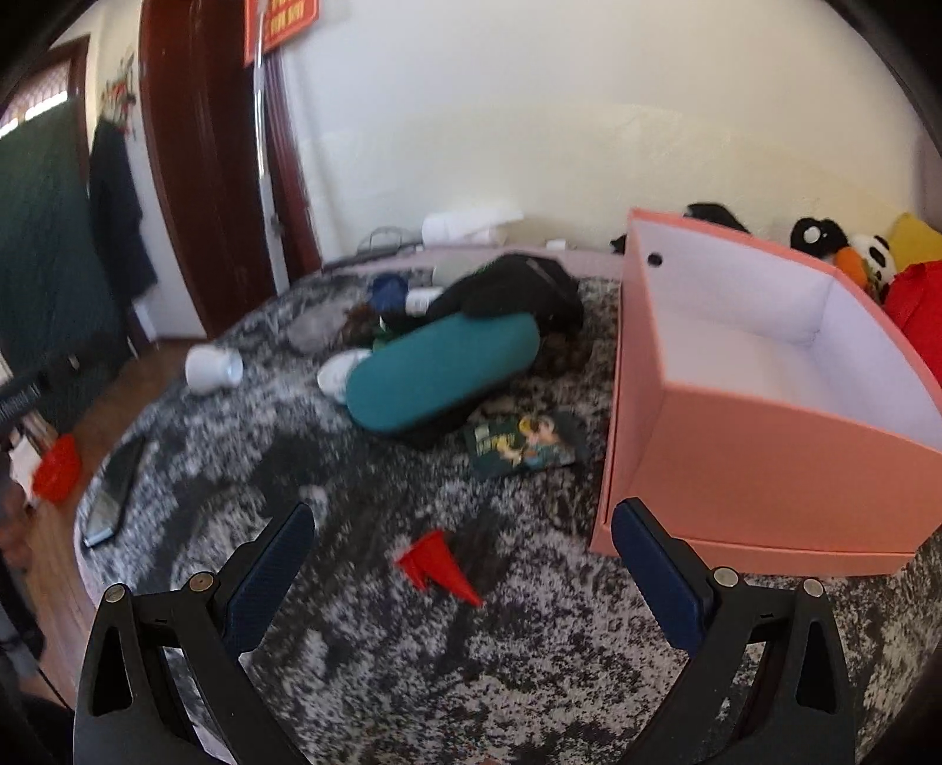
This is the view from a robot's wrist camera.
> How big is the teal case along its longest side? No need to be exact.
16 cm
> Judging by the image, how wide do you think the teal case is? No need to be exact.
7 cm
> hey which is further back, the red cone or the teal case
The teal case
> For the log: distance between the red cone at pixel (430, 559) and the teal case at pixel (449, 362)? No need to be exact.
14 cm
